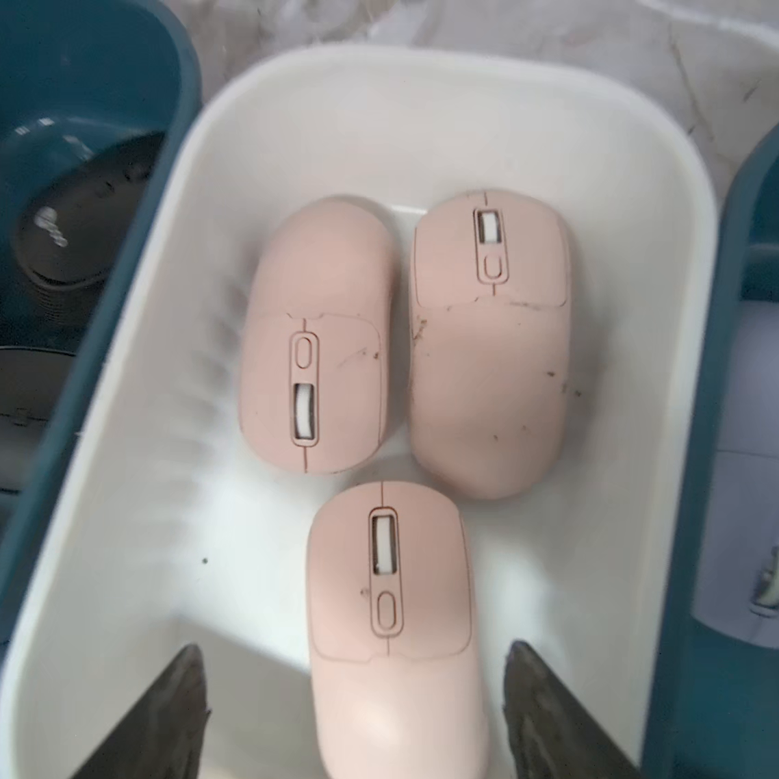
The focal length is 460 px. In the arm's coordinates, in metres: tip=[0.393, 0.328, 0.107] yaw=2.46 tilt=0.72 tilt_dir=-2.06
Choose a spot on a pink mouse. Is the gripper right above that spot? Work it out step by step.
Pink mouse: pixel (391, 614)
Going straight down, the gripper lands at: (384, 626)
Offset right in the picture ≈ 0.002 m
Offset up in the picture ≈ 0.003 m
Picture right, in the arm's axes = (cos(yaw), sin(yaw)) = (cos(2.46), sin(2.46)) = (-0.777, 0.630)
Picture up, in the arm's axes = (-sin(yaw), cos(yaw)) = (-0.630, -0.777)
Move = offset right * picture right + offset up * picture up = 0.002 * (-0.777, 0.630) + 0.003 * (-0.630, -0.777) = (-0.003, -0.001) m
Goal = tip + move = (0.393, 0.328) + (-0.003, -0.001) = (0.390, 0.327) m
Distance to move = sqrt((-0.003)^2 + (-0.001)^2) = 0.003 m
Lined up (within 0.02 m)? 0.003 < 0.02, so yes
